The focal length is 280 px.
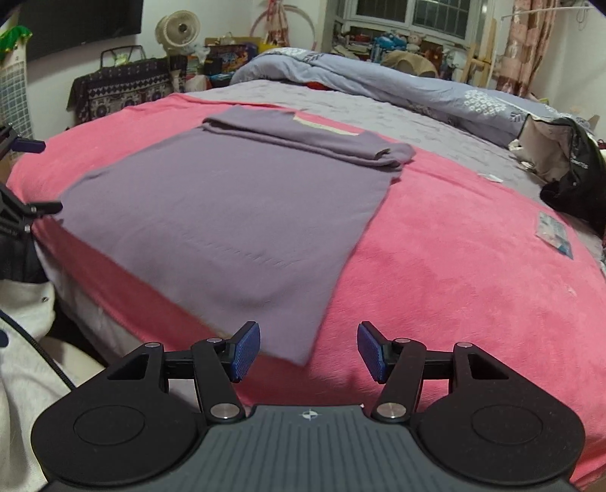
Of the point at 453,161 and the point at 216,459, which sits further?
the point at 453,161

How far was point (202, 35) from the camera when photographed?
168.9cm

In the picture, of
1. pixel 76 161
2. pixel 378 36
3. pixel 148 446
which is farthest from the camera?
pixel 378 36

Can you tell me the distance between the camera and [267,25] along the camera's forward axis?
6.621ft

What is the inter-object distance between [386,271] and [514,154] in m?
0.950

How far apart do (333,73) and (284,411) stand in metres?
1.274

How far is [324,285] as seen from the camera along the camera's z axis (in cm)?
20.4

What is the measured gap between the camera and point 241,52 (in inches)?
69.08

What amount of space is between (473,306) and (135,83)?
186.8cm

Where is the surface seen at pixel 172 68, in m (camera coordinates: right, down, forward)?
(-0.869, -1.224, 1.329)

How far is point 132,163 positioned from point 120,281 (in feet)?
0.671

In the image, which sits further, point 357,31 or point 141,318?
point 357,31

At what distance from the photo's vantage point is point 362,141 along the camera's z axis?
0.459m

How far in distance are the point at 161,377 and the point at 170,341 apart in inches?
6.10

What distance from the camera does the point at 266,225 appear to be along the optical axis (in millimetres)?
246

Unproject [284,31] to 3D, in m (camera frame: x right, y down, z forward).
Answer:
(-0.237, -2.169, 2.013)

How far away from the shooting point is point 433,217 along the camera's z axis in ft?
1.060

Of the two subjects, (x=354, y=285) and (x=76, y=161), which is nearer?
(x=354, y=285)

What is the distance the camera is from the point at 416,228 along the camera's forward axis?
0.962 ft

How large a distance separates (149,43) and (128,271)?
6.819ft

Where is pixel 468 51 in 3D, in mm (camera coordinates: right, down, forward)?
(1419, -1885, 1702)

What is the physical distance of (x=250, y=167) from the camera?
34.6 centimetres

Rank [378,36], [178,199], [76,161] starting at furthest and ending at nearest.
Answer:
[378,36] > [76,161] > [178,199]
